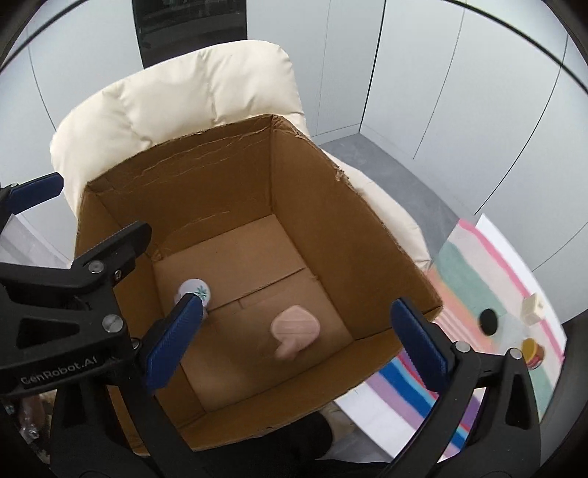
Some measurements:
Quick one: depth of pixel x=294, y=258 (meters)? -> 0.390
Depth of pixel x=386, y=118 from the viewer (meters)? -> 1.128
Measure pixel x=448, y=163 to pixel x=386, y=118, straight line. [meters] -> 0.448
